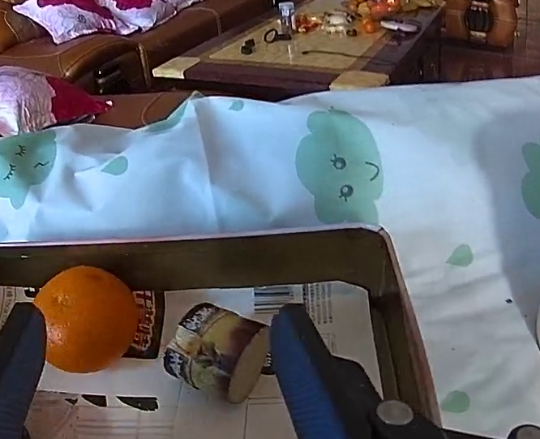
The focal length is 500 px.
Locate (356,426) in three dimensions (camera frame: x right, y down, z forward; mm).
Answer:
(16, 35, 80)

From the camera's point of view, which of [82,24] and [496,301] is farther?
[82,24]

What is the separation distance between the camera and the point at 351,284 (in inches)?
8.84

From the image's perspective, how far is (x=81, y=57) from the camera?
188.8 centimetres

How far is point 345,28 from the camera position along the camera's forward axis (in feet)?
5.926

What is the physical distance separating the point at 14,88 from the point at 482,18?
275.1cm

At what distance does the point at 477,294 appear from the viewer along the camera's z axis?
227 mm

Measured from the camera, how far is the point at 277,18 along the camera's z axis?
2045 millimetres

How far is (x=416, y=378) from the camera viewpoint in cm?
14.3

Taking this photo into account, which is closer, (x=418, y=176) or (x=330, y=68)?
(x=418, y=176)

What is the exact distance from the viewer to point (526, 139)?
251 mm

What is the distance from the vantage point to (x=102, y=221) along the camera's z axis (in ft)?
0.771

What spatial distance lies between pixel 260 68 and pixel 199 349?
1430 mm

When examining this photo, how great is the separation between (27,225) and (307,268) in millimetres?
144

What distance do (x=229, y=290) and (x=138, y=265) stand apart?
0.142ft

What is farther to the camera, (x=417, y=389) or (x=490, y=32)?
(x=490, y=32)

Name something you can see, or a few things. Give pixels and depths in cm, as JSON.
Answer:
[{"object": "pink-sided tin box", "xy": [393, 276], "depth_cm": 18.0}, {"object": "cork-topped small jar", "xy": [219, 355], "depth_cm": 17.3}]

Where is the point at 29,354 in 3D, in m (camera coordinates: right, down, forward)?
(-0.050, 0.030, 0.095)
